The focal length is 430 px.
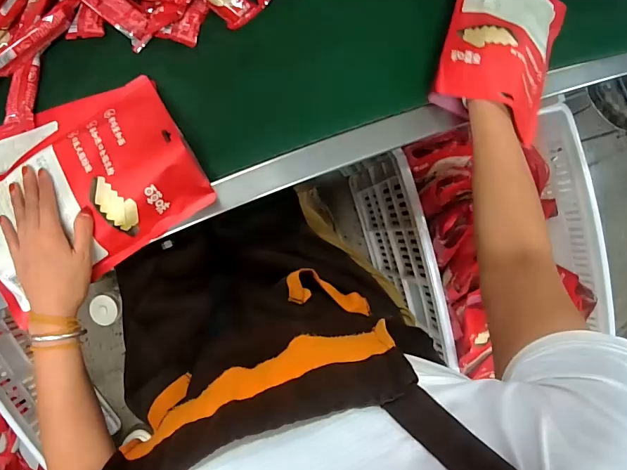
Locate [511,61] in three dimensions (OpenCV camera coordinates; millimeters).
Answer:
(250, -215, 464)

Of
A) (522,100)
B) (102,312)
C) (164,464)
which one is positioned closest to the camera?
(164,464)

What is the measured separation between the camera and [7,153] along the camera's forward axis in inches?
17.89

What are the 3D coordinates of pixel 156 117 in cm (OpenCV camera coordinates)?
(-16.2, -12.6, 42.3)

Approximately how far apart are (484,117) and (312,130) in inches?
8.10

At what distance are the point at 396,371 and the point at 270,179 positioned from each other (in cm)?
31.9

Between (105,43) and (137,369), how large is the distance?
438 mm

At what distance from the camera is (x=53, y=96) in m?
0.47

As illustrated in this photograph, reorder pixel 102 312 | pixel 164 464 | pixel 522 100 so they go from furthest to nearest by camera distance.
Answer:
1. pixel 102 312
2. pixel 522 100
3. pixel 164 464

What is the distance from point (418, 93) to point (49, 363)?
0.53 meters

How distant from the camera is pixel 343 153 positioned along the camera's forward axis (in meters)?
0.53

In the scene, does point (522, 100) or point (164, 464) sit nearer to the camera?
point (164, 464)

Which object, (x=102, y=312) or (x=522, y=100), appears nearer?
(x=522, y=100)

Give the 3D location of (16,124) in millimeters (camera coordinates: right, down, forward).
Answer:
(-365, -148, 435)

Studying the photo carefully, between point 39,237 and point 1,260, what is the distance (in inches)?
3.70

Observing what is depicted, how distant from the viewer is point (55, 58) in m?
0.46

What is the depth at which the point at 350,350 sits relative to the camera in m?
0.27

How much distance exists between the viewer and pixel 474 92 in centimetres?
48.1

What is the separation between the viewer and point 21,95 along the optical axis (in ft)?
1.41

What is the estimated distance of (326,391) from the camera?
242 millimetres

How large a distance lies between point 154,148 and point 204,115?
94 mm

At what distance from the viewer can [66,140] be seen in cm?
42.1
